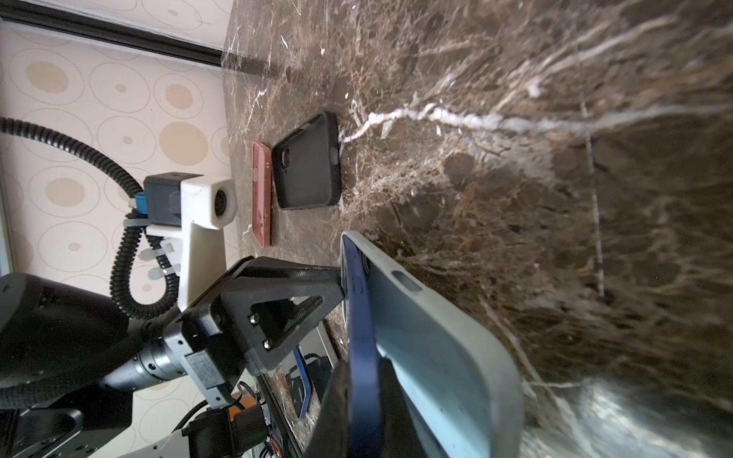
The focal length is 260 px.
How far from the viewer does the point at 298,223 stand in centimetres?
30.2

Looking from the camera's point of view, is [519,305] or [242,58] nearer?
[519,305]

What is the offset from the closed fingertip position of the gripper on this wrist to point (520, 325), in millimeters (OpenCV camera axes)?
(63, -13, 9)

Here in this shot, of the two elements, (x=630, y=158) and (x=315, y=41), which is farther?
(x=315, y=41)

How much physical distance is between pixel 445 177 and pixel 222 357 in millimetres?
173

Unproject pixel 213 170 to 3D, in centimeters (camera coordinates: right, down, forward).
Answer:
(-42.4, -14.9, 71.1)

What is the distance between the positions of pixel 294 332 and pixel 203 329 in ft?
0.189

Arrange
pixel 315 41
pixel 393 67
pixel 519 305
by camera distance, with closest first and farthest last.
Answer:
pixel 519 305
pixel 393 67
pixel 315 41

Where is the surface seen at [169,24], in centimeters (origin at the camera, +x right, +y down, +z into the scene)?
(-45.0, -43.2, 58.3)

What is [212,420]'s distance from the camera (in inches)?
17.69

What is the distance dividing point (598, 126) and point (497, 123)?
32mm

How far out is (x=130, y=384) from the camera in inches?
7.83

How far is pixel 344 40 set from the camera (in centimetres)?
18.7

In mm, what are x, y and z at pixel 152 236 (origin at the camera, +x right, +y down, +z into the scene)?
(-153, 6, 182)

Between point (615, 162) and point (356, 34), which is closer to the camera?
point (615, 162)

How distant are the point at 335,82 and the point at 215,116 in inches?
26.11

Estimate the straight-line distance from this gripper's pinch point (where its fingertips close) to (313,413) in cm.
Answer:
29.1

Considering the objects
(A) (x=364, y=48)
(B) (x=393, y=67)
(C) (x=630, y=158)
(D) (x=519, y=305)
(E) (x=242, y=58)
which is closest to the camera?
(C) (x=630, y=158)

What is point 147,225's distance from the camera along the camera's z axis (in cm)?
18.0

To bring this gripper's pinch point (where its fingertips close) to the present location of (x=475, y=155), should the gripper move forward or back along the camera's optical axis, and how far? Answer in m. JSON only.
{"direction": "forward", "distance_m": 0.018}

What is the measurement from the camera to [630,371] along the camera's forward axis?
0.078m

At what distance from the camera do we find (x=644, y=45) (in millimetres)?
69

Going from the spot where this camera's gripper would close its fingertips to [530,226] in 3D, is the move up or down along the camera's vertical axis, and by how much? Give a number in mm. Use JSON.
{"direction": "up", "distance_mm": 51}

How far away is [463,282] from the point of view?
12.4 centimetres

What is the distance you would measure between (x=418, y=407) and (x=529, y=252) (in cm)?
7.7

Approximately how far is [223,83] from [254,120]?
327 millimetres

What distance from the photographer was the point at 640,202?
7.3 centimetres
